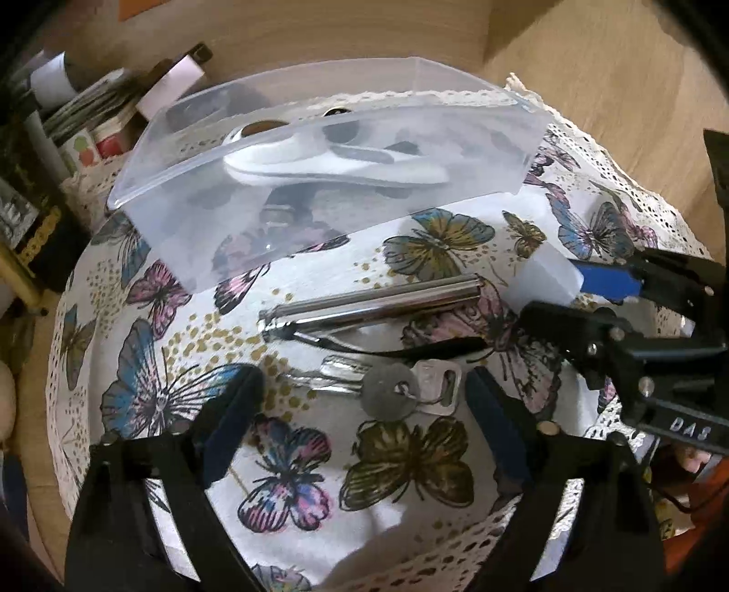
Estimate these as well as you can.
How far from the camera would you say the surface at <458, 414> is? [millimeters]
Approximately 106 millimeters

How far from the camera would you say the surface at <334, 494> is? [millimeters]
Approximately 87 millimeters

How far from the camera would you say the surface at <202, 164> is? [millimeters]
Approximately 82 millimeters

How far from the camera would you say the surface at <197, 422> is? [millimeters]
Approximately 69 millimeters

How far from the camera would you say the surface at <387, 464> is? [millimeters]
Approximately 95 millimeters

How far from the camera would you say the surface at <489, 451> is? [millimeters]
Approximately 96 millimeters

